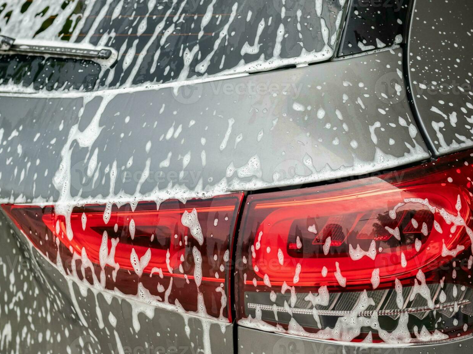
what depth is the taillight lens at (142, 249) at
Answer in millimetres. Roughly is fine. Format: JSON -> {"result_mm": 968}
Compute the real length of the taillight lens at (142, 249). Answer in millimetres. Roughly is fine. Format: JSON -> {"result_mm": 300}
